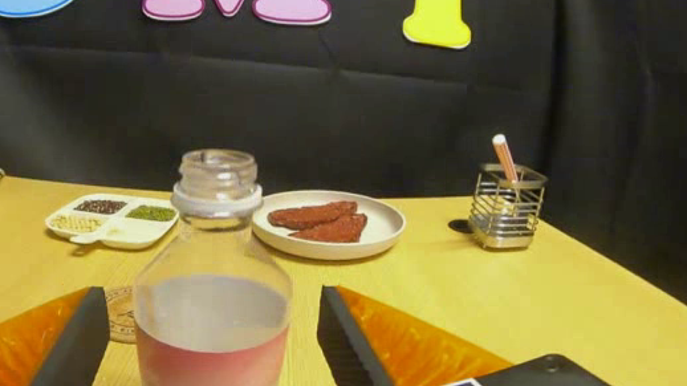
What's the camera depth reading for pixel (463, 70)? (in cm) 83.4 cm
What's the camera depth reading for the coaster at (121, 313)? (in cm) 29.0 cm
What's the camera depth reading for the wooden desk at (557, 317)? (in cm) 37.3 cm
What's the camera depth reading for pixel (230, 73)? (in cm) 72.5 cm
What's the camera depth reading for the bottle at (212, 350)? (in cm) 13.6 cm
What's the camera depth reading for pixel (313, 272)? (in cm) 44.2 cm
